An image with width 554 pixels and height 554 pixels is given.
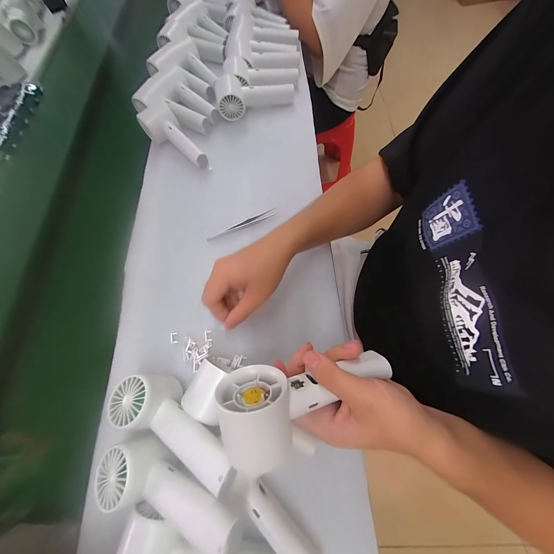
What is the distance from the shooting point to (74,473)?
0.320 meters

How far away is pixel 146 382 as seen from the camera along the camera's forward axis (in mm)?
261

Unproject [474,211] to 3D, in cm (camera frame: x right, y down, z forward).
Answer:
(18.8, -6.3, 22.2)

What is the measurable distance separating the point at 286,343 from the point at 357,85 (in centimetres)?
87.9

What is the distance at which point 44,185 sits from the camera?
1.883 feet

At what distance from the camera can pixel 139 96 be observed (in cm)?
44.1

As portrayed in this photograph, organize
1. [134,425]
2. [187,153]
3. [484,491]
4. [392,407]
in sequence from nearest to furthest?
1. [392,407]
2. [484,491]
3. [134,425]
4. [187,153]

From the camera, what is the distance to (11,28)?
0.558m

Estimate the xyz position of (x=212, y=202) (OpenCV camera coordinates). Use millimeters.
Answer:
(-123, -142, 442)

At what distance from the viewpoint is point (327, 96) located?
2.460ft

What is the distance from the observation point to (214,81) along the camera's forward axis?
0.472 m

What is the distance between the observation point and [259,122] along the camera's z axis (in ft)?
1.561

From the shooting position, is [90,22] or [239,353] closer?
[239,353]

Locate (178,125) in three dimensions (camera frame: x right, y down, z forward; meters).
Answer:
(-0.188, -0.290, 0.445)

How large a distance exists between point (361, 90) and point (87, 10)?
2.707 ft

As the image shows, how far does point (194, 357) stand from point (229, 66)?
1.918ft

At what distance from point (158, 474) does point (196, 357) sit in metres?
0.123

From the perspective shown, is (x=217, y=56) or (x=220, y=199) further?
(x=217, y=56)

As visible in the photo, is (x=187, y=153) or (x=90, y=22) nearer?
(x=187, y=153)

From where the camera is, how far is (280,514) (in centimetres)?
24.3

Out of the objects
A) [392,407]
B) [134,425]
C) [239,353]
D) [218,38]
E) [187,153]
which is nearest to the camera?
[392,407]

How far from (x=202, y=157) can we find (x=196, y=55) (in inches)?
11.32

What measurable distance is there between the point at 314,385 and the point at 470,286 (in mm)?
175
